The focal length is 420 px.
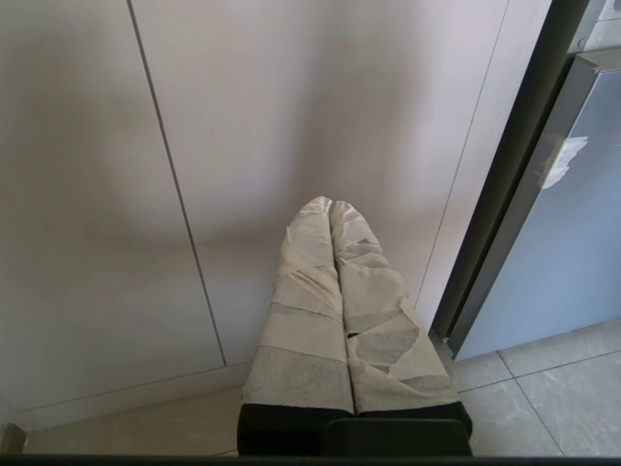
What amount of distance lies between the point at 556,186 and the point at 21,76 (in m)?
0.73

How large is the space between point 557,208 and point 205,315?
63.8cm

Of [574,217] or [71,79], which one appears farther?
[574,217]

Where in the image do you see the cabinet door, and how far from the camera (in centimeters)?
(40, 195), 51.0 centimeters

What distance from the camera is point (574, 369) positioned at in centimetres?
110.5

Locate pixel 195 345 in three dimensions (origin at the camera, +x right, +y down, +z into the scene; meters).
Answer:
(-0.231, 0.222, 0.835)

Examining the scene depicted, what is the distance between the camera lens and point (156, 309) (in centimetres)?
72.3

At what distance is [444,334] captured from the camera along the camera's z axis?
3.574 feet

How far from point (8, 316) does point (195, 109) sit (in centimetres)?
44.1

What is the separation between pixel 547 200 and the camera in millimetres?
706

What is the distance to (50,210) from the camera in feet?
1.74

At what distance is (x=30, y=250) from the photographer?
558mm

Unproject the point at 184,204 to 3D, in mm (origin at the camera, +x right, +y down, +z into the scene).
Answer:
(-179, -41, 589)

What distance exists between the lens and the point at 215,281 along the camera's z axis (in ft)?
2.37

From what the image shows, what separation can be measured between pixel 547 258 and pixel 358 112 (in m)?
0.52

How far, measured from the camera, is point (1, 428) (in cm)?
80.7

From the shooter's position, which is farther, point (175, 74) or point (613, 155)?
point (613, 155)
